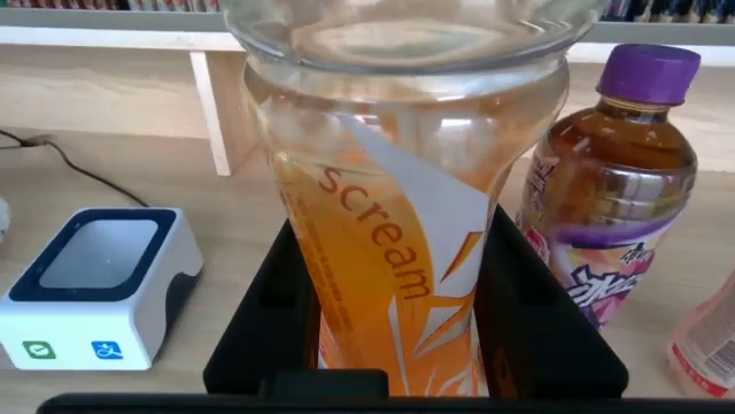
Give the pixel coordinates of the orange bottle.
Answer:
[396, 242]

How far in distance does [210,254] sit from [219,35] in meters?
0.233

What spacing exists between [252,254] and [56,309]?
154mm

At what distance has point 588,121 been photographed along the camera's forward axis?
0.152 meters

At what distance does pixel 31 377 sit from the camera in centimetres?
26.2

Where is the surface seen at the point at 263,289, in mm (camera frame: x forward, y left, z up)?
(83, 23, -17)

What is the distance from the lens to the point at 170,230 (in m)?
0.293

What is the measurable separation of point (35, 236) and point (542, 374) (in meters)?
0.494

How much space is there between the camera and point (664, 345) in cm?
28.7

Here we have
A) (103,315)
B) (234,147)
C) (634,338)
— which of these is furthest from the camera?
(234,147)

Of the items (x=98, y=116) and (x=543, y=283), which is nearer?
(x=543, y=283)

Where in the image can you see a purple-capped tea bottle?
[609, 207]

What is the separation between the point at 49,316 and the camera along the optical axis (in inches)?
9.31

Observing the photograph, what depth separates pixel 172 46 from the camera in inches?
15.93

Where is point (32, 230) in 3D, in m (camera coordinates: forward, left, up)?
(0.393, 0.353, -0.020)

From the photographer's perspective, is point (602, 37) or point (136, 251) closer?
point (136, 251)

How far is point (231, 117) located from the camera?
18.64 inches

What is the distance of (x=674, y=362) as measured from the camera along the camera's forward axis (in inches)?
9.91

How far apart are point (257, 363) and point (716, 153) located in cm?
61.8
